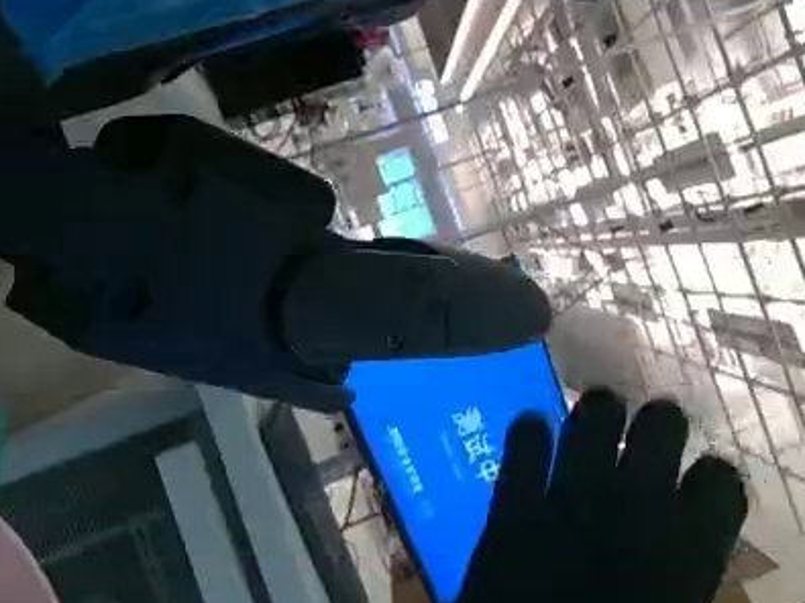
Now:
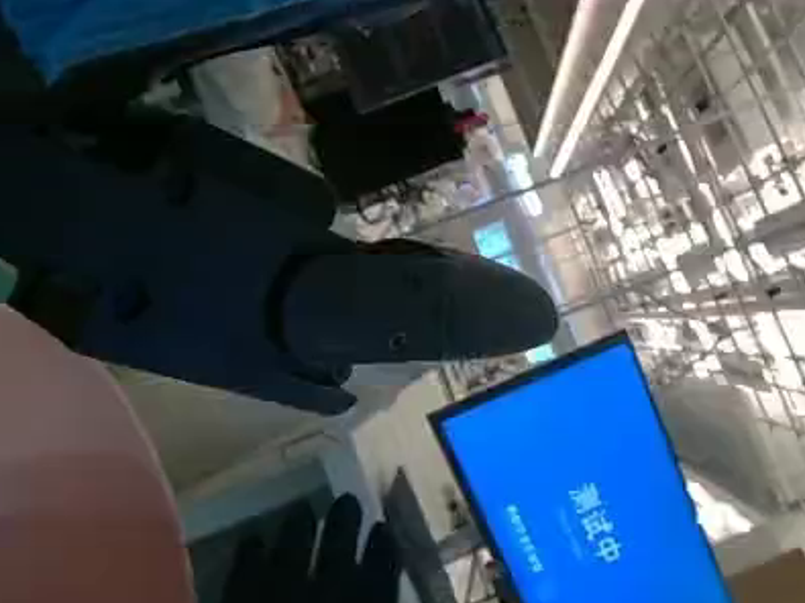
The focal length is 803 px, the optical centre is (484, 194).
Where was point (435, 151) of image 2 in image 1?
[334, 70]
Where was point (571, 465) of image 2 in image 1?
[456, 389]
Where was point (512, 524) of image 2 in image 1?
[394, 447]
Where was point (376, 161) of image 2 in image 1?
[268, 75]
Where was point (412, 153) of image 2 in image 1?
[308, 68]
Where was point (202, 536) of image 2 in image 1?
[66, 459]
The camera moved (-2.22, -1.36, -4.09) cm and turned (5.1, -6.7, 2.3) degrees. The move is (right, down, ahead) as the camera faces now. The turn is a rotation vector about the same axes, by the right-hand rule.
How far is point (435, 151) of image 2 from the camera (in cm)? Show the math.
In image 1: (334, 70)
Lens distortion: small
Corrected for the turn = (334, 70) rotated by (-5.1, 6.7, -2.3) degrees = (427, 148)
Shift in x = 427 - 435 = -8 px, too small to triangulate
Depth by eye: about 203.9 cm
